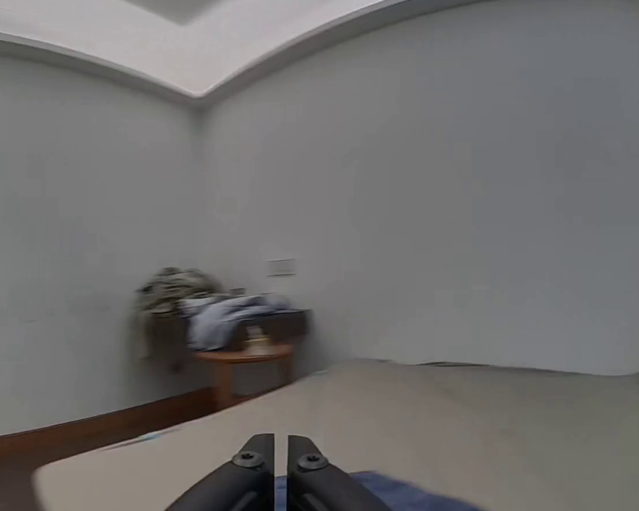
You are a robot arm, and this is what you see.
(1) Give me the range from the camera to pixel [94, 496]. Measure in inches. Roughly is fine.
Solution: The distance between the lens and pixel [94, 496] is 17 inches.
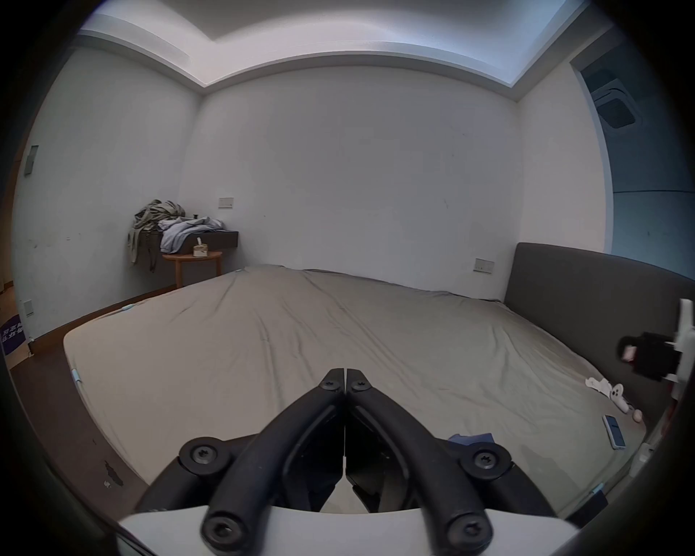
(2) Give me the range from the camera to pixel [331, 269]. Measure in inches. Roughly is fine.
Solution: The distance between the lens and pixel [331, 269] is 61 inches.
